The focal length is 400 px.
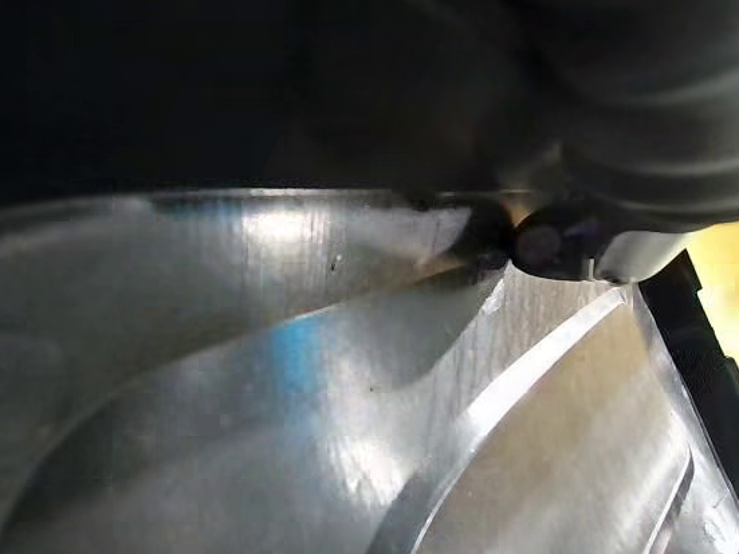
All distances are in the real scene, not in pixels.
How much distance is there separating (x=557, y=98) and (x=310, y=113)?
0.04m

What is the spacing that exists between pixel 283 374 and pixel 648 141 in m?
0.07

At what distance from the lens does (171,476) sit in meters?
0.06

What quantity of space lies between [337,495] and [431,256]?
0.05 m

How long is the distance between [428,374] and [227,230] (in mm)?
48

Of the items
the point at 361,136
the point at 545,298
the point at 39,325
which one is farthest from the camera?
the point at 545,298

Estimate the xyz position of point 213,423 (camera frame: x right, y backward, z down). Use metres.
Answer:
(-0.023, -0.060, 0.022)

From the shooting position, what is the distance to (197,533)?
55mm

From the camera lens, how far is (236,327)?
6.4 centimetres

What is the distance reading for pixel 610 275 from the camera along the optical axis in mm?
86

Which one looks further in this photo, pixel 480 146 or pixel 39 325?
pixel 480 146

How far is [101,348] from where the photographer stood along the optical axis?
5.3 cm

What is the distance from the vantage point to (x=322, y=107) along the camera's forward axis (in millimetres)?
64

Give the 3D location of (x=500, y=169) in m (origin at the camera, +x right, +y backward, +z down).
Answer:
(0.028, -0.086, -0.023)

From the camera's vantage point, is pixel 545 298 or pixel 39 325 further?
pixel 545 298

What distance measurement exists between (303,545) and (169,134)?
0.07 m

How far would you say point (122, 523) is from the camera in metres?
0.05

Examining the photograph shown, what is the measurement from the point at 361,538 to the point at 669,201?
0.08m

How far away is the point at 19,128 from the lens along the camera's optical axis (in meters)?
0.05

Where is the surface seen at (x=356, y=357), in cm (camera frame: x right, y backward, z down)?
(-0.3, -7.5, 1.5)

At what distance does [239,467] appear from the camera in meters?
0.06

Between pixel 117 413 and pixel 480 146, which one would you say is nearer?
pixel 117 413

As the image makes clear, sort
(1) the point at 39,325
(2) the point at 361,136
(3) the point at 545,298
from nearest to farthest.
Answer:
(1) the point at 39,325 → (2) the point at 361,136 → (3) the point at 545,298
